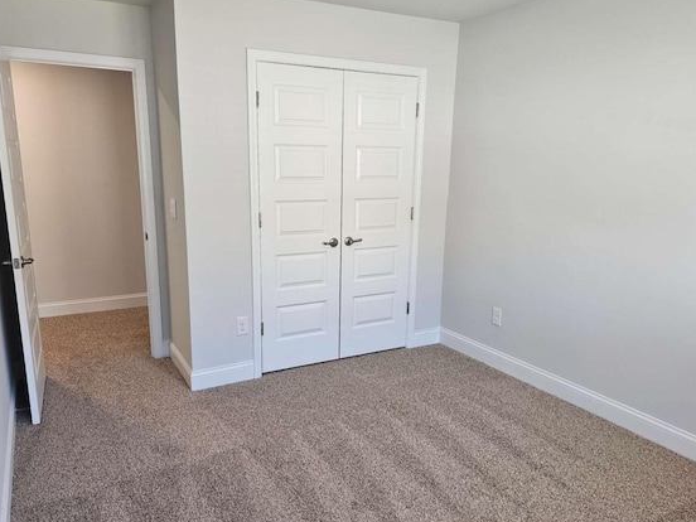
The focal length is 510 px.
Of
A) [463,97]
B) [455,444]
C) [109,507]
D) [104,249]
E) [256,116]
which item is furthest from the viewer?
[104,249]

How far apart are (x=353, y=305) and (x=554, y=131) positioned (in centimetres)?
177

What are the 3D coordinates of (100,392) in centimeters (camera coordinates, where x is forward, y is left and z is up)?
(320, 158, -84)

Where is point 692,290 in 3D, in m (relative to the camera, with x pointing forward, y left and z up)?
(2.58, -1.70, -0.15)

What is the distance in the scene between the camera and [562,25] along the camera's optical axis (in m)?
3.08

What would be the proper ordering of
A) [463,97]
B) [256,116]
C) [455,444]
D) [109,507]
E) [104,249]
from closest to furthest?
[109,507] → [455,444] → [256,116] → [463,97] → [104,249]

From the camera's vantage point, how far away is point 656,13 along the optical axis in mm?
2634

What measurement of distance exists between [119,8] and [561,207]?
9.99 feet

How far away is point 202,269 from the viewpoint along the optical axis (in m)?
3.19

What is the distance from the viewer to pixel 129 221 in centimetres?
496

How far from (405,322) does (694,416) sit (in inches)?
78.0

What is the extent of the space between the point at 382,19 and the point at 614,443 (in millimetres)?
2957

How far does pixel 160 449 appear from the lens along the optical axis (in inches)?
102

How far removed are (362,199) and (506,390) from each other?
64.1 inches

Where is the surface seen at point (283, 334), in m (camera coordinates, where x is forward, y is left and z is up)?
(3.59, 0.46, -0.52)

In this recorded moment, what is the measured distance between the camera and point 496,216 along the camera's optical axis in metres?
3.65

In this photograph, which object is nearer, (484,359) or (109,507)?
(109,507)

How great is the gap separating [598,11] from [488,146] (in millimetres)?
1028

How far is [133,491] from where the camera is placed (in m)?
2.24

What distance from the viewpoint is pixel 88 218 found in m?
4.78

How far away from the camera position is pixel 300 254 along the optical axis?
355 cm

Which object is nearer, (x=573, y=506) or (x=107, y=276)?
(x=573, y=506)

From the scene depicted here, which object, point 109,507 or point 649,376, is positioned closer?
point 109,507
